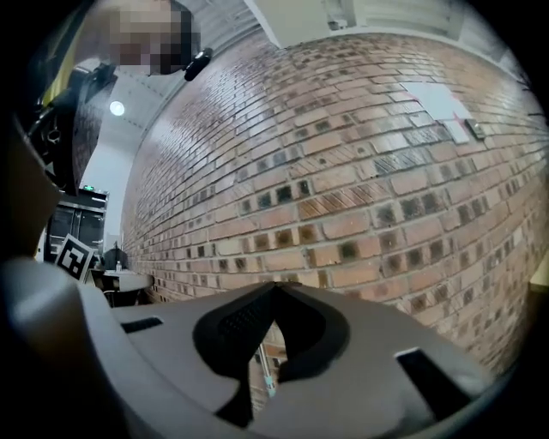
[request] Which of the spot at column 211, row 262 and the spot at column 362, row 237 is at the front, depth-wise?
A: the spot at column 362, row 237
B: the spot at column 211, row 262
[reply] A
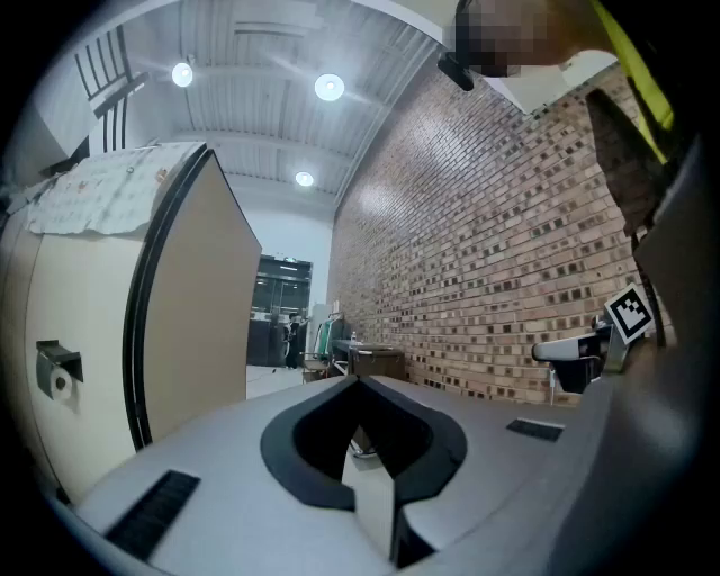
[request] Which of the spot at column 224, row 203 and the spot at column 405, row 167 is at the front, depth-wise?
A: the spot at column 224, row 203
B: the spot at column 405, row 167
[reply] A
